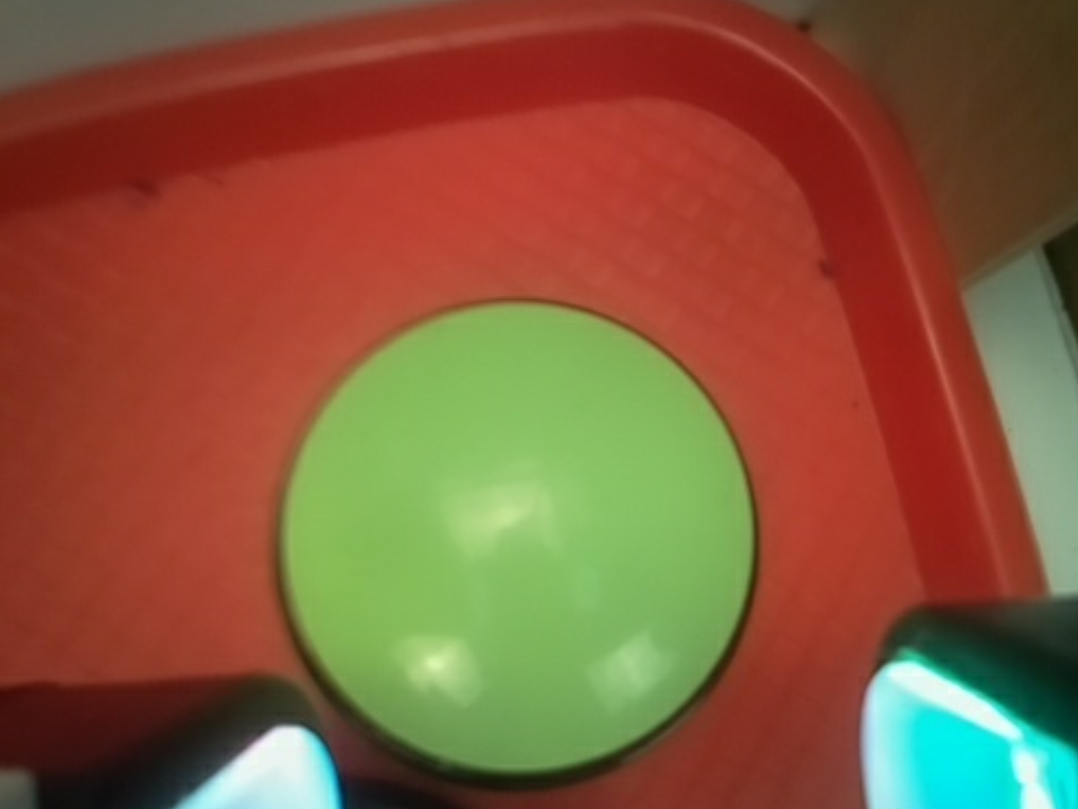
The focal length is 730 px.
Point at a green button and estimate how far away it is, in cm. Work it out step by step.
Pixel: (518, 536)
Endpoints: (281, 540), (754, 540)
Span in the image = 754 - 281 = 473 px
True span ≈ 7.1 cm
Depth = focal length · true span / span in the image = 730 · 7.1 / 473 = 11.0 cm
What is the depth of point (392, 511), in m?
0.107
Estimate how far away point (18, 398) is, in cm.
13.8
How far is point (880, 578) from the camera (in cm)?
15.1
